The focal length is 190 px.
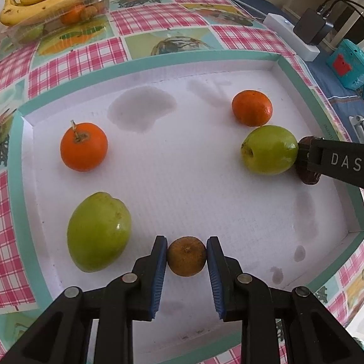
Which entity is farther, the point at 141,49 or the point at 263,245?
the point at 141,49

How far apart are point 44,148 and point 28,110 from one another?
0.134 ft

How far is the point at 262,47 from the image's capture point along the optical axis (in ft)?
0.688

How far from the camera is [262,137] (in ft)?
0.427

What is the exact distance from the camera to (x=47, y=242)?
11.8cm

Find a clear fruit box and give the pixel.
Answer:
(67,19)

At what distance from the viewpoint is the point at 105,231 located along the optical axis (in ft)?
0.319

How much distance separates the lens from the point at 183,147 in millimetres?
153

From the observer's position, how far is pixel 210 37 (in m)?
0.198

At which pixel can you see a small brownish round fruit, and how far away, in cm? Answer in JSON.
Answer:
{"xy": [186, 255], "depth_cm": 10.6}

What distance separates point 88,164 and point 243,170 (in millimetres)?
119

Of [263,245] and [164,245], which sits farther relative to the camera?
[263,245]

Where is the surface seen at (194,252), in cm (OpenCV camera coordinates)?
(0.7, 4.1, 10.7)

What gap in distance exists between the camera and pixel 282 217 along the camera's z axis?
0.148m

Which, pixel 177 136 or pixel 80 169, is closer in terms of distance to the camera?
pixel 80 169

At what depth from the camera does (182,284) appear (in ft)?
0.407

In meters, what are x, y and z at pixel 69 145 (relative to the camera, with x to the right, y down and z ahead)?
(-0.075, -0.025, 0.112)

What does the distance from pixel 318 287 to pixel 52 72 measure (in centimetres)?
33.8
